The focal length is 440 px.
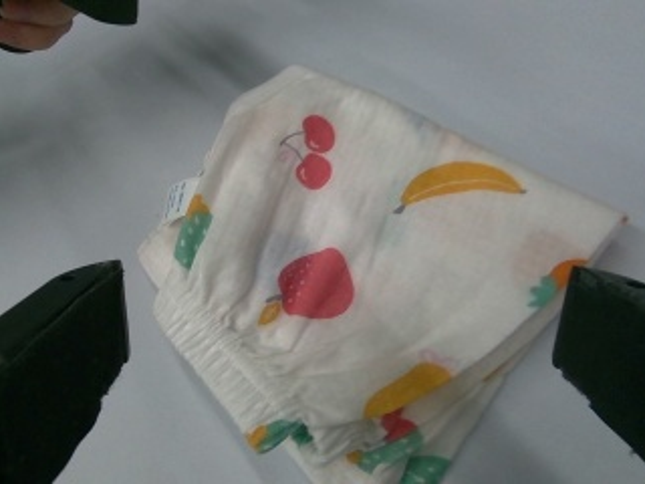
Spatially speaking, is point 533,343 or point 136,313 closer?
point 533,343

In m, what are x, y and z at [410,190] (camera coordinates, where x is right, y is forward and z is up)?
(0.036, 0.183, 0.021)

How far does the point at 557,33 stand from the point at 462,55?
4.1 centimetres

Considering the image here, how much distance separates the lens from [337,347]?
158mm

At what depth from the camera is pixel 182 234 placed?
17.6 cm

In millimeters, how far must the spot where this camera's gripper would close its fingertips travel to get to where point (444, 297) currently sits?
65

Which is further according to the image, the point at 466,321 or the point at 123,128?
the point at 123,128

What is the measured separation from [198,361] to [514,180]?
0.449 feet

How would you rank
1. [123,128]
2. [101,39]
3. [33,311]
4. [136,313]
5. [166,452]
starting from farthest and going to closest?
[101,39] > [123,128] > [136,313] > [166,452] > [33,311]

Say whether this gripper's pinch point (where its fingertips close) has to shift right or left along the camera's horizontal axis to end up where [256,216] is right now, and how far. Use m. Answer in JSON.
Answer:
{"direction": "left", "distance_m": 0.028}

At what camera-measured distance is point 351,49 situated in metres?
0.239

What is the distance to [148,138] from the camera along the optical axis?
0.832 ft

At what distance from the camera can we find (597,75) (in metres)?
0.192

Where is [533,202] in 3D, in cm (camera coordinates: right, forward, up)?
(7.6, 16.2, 1.4)

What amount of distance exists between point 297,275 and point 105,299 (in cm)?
9.8

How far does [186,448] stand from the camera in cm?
17.2

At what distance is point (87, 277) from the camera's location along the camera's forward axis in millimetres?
79

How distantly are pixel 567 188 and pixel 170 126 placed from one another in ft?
0.671

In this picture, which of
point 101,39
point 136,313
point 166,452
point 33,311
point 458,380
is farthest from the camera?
point 101,39

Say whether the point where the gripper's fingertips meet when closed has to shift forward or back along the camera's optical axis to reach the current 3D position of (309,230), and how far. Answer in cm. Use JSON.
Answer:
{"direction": "forward", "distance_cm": 6.9}

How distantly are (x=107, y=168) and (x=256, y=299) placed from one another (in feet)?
0.483

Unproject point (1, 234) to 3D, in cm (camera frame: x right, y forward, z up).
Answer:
(-19.9, 25.8, 0.4)

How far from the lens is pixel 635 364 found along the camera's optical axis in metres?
0.074

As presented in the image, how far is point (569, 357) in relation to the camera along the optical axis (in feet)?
0.287

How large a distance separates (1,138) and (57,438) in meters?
0.324

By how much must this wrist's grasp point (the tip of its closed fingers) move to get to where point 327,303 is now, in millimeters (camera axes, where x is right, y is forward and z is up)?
(0, 54, -17)

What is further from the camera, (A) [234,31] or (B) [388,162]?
(A) [234,31]
